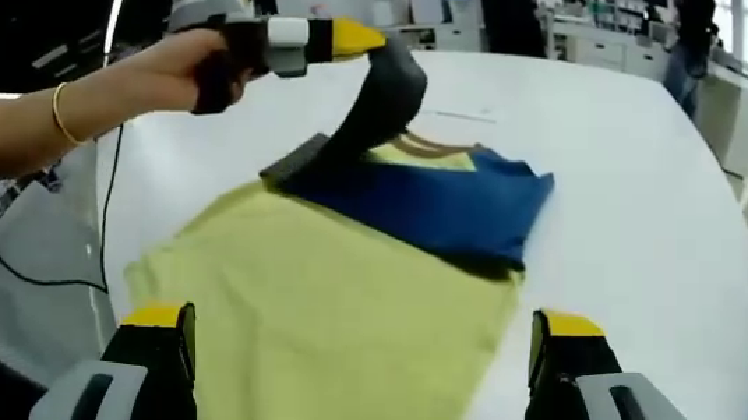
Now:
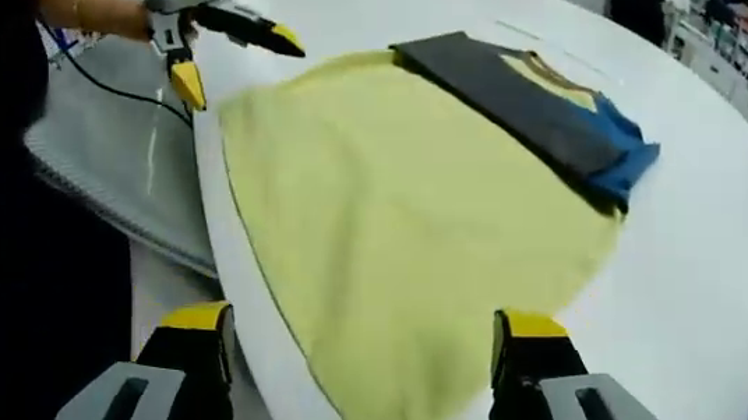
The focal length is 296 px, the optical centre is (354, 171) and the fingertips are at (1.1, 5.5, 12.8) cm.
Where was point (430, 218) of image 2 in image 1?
[320, 350]
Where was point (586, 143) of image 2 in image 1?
[467, 212]
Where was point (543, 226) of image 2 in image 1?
[433, 321]
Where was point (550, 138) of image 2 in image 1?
[428, 224]
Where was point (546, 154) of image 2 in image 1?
[426, 242]
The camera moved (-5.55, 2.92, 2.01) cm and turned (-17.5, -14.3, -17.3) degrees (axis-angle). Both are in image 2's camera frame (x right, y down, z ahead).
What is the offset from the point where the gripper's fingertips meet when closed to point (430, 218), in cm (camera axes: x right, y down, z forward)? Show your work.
Match in image 1: (320, 350)
Lens distortion: too large to triangulate
Depth by eye: about 19.7 cm
Right of the camera: about 5.2 cm
Down from the camera: about 3.2 cm
From the fingertips = (right, down, depth) - fingertips = (5.2, 3.2, 19.7) - (1.1, 5.5, 12.8) = (4.1, -2.3, 6.9) cm
If I closed now, would that point be between the fingertips? no
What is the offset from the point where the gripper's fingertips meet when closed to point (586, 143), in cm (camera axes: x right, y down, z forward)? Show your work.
Match in image 1: (467, 212)
Lens distortion: too large to triangulate
Depth by eye: about 21.8 cm
Right of the camera: about 22.2 cm
Down from the camera: about -2.7 cm
From the fingertips = (right, down, depth) - fingertips = (22.2, -2.7, 21.8) - (1.1, 5.5, 12.8) = (21.1, -8.2, 9.0) cm
If I closed now, would that point be between the fingertips? no
